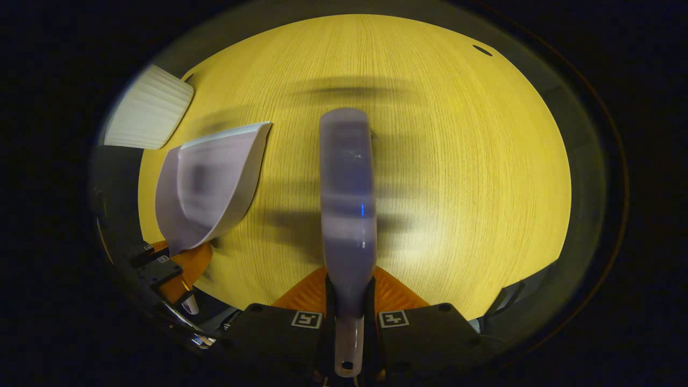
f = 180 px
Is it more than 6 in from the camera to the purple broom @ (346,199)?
No
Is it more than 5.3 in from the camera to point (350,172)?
No
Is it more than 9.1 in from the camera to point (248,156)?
No
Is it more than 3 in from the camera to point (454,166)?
Yes
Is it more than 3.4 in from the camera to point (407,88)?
Yes
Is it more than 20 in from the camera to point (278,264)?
No
